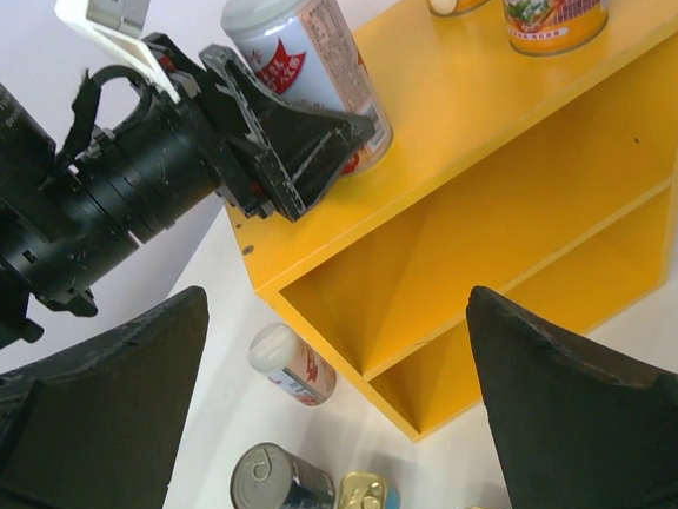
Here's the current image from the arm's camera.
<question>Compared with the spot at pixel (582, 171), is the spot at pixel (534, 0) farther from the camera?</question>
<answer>No.</answer>
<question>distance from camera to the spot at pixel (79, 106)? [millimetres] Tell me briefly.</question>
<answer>It's about 219 millimeters away.</answer>
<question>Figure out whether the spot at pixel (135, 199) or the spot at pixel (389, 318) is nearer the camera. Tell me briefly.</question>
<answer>The spot at pixel (135, 199) is closer.</answer>
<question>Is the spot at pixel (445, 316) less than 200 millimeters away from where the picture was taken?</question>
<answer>No.</answer>
